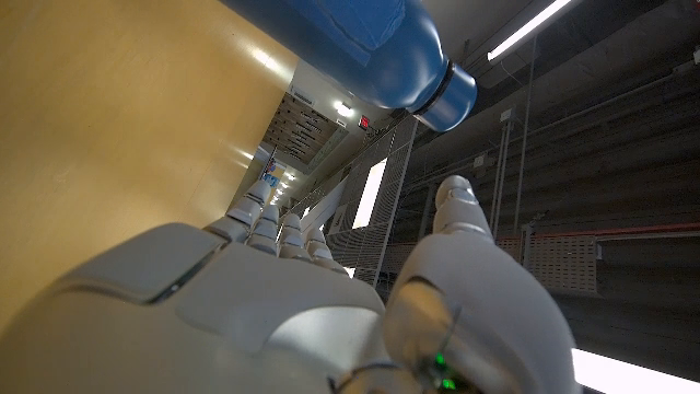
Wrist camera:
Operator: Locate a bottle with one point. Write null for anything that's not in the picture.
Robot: 350,45
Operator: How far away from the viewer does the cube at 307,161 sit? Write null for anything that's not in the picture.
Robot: null
